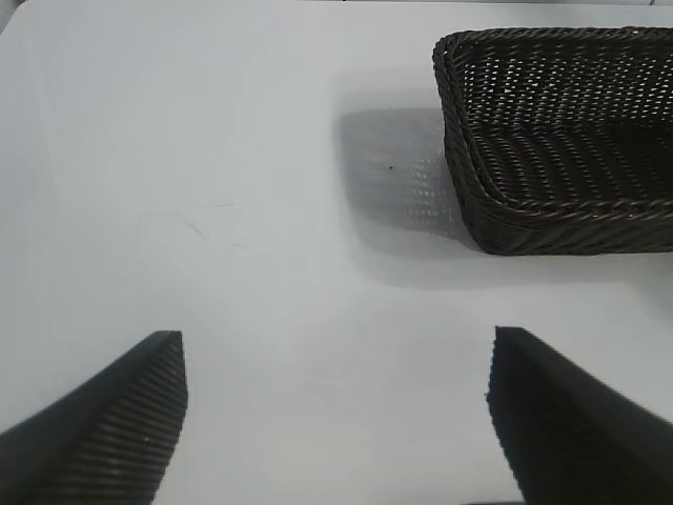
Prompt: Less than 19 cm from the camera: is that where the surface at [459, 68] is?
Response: No.

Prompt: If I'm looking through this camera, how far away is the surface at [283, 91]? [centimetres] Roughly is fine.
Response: 55 cm.

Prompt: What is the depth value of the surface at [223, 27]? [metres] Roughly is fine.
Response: 0.61 m.

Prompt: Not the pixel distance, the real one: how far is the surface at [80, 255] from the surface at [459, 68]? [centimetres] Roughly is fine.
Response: 33 cm.

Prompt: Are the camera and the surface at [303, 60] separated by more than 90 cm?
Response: No.

